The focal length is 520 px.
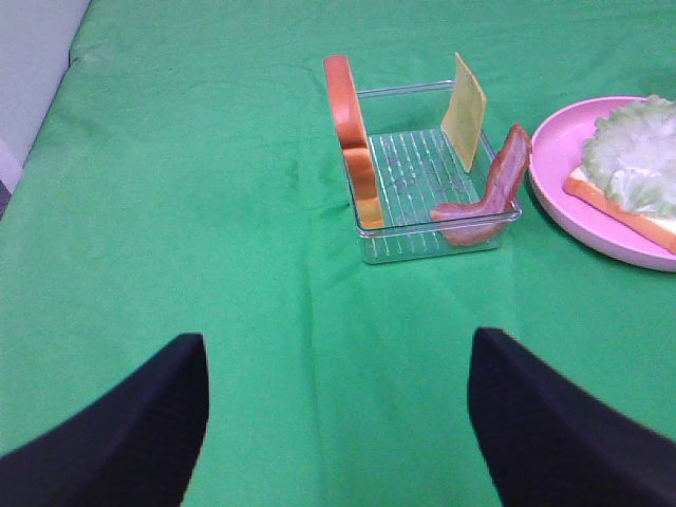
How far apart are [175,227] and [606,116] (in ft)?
1.439

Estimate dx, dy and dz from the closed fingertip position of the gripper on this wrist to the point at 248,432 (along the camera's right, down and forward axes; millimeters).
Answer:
(-59, 106, 236)

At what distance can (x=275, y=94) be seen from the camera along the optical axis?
2.018 ft

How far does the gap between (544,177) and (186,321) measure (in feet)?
1.130

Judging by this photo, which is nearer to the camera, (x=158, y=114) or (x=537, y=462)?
(x=537, y=462)

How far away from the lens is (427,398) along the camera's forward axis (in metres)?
0.367

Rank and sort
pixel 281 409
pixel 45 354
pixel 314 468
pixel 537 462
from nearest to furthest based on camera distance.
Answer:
pixel 537 462
pixel 314 468
pixel 281 409
pixel 45 354

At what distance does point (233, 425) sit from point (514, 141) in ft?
0.983

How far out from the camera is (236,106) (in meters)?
0.604

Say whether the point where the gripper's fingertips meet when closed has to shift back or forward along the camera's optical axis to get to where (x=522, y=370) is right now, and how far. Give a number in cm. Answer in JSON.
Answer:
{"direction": "back", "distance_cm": 2.5}

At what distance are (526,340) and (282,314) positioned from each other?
0.188 metres

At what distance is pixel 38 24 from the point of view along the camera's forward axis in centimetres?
61.9

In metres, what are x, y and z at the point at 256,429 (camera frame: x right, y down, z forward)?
(-0.055, 0.136, 0.358)

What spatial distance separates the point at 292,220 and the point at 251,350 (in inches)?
5.28

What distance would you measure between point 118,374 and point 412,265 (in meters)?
0.245

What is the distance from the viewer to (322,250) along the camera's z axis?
458 mm

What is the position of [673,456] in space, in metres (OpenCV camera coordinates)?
(0.045, 0.030, 0.071)

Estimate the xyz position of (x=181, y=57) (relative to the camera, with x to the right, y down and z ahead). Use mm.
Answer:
(-200, -223, 678)

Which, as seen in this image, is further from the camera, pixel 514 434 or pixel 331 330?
pixel 331 330

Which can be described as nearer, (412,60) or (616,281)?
(616,281)

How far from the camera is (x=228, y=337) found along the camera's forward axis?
1.330ft

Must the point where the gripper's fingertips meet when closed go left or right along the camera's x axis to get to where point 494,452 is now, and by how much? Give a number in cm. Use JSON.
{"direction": "right", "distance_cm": 3.2}

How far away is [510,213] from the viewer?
1.362 ft

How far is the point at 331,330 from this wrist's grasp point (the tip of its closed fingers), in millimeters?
289

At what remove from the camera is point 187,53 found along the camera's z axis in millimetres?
683

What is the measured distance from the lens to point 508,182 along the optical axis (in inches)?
16.67

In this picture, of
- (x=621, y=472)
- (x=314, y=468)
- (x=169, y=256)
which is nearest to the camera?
(x=621, y=472)
